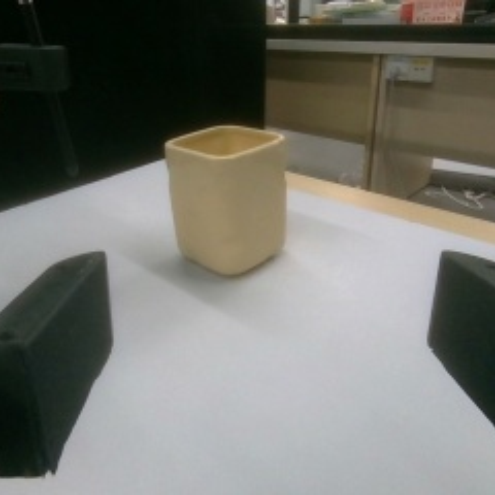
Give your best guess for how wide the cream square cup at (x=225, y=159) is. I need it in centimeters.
9.8 centimeters
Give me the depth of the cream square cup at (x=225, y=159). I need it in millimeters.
338 millimeters
